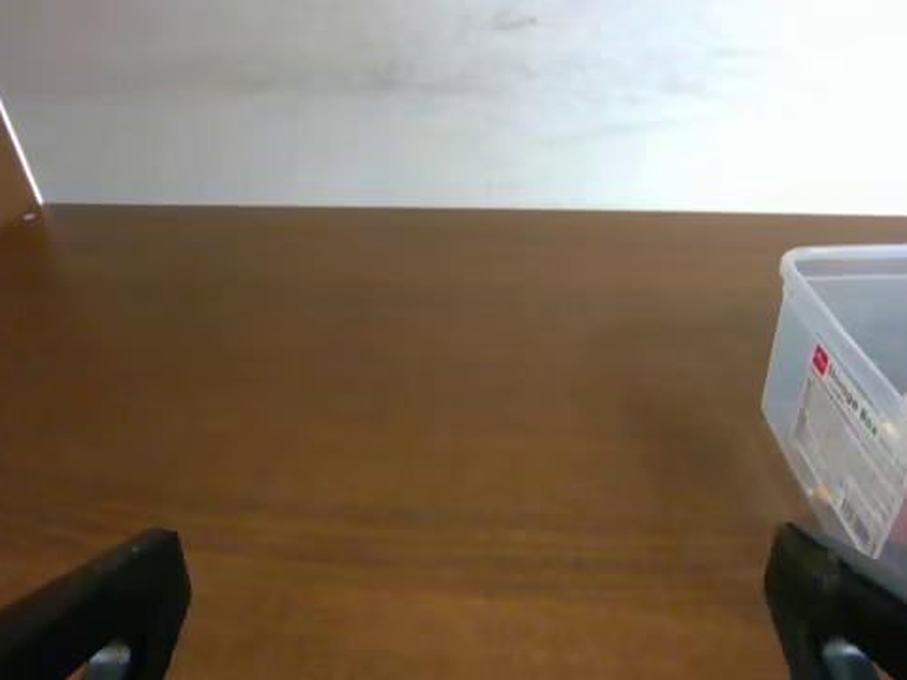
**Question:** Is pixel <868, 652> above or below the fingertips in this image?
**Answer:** below

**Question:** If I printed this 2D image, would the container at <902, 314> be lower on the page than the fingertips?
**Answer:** no

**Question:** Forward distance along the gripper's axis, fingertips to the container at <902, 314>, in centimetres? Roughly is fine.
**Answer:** approx. 23 cm

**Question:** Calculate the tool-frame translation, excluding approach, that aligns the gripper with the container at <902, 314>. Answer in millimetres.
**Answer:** 229 mm right; 60 mm down

